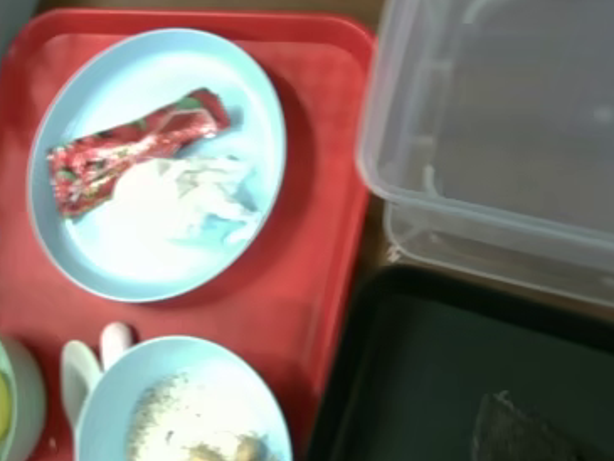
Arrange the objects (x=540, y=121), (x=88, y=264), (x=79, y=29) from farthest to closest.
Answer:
1. (x=79, y=29)
2. (x=88, y=264)
3. (x=540, y=121)

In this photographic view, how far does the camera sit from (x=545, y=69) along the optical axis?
1.049 ft

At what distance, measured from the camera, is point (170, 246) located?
338 mm

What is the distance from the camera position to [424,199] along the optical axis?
0.725ft

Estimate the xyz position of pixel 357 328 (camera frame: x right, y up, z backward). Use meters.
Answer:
(0.024, -0.051, -0.291)

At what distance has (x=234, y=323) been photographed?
326mm

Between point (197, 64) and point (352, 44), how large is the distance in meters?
0.099

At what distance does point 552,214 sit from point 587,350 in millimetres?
68

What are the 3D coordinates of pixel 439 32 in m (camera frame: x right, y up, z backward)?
(0.075, 0.115, -0.330)

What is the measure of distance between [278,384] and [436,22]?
22.5 cm

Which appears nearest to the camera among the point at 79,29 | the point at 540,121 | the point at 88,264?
the point at 540,121

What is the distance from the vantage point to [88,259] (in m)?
0.348

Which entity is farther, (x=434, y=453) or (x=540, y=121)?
(x=540, y=121)

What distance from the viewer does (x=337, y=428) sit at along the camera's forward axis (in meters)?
0.300

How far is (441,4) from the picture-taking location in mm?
328

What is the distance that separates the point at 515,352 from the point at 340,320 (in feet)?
0.284

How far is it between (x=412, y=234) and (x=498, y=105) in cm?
8.6

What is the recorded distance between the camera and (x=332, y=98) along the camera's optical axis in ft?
1.121

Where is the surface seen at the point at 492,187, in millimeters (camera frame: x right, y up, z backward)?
(96, 23, -311)

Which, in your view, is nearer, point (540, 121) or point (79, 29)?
point (540, 121)

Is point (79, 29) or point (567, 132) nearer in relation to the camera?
point (567, 132)

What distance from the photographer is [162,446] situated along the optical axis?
306mm

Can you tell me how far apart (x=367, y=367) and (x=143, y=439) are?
0.135m
